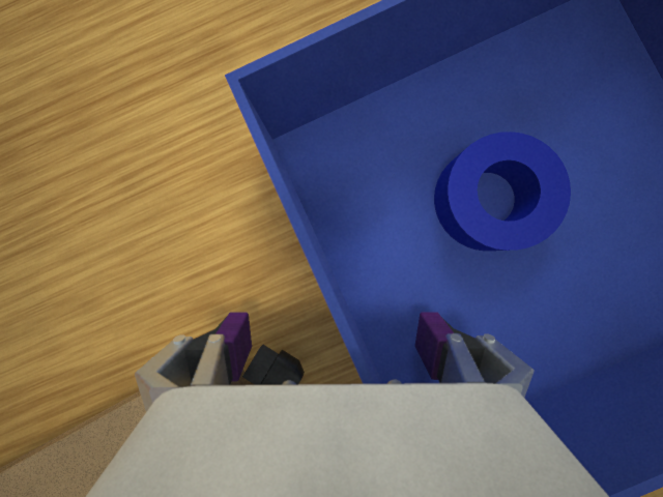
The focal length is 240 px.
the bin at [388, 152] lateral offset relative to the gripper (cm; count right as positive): 3
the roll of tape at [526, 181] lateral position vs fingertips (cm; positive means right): 11
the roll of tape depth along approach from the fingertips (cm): 2
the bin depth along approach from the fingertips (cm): 5
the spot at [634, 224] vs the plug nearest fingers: plug
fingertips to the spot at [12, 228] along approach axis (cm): 5
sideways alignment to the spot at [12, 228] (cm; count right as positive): -21
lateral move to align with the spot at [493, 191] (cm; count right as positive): 10
